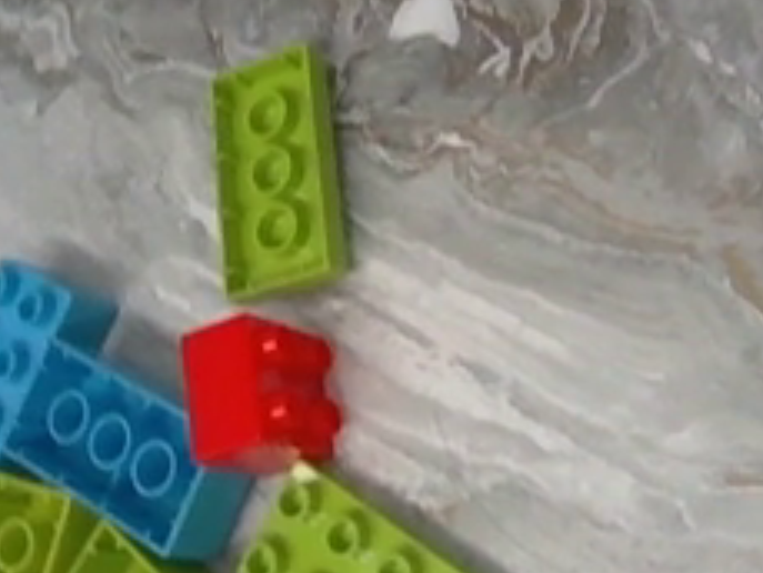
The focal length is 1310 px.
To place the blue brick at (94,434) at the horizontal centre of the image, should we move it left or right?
right
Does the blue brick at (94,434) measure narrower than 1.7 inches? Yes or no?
yes
